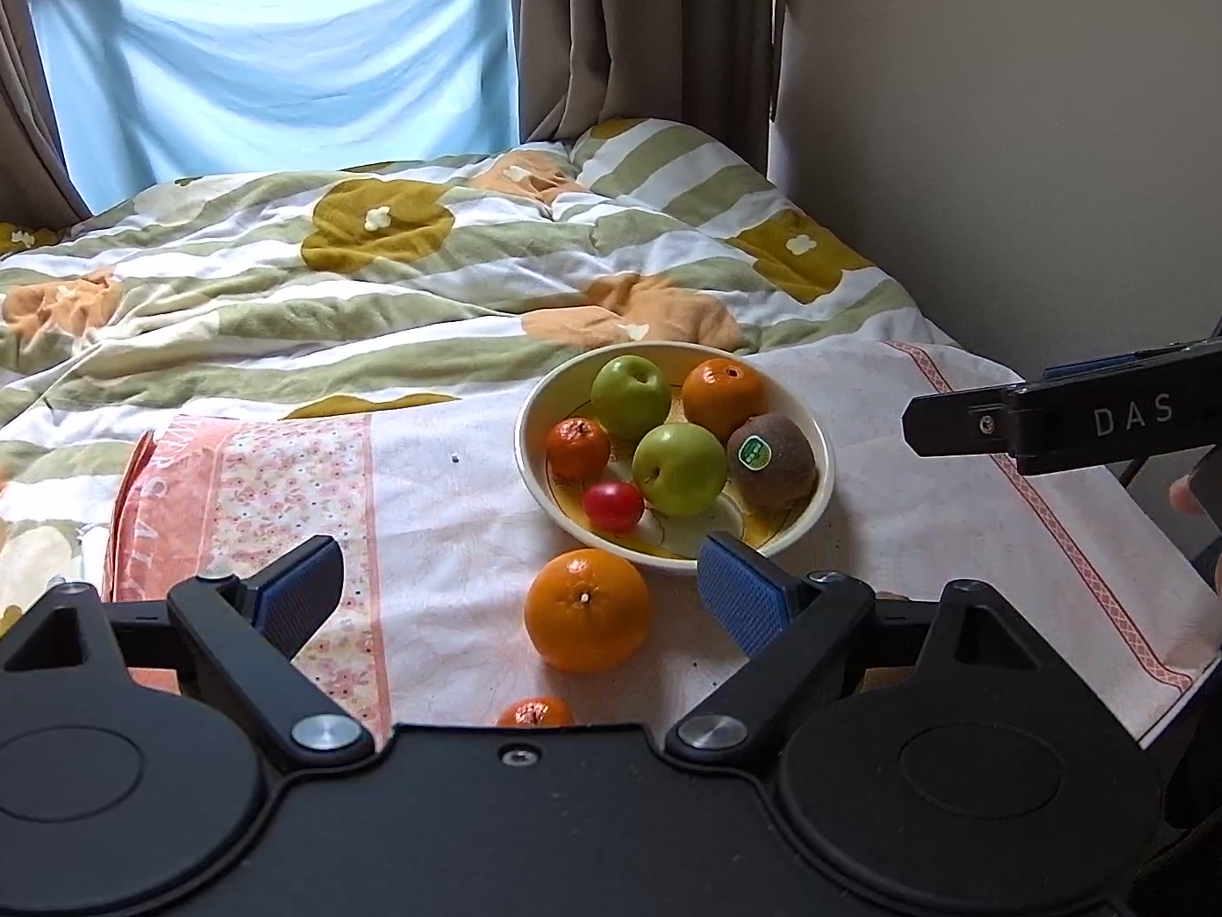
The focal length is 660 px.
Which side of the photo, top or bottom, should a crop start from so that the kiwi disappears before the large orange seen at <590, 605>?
Top.

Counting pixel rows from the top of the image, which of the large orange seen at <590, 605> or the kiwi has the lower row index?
The kiwi.

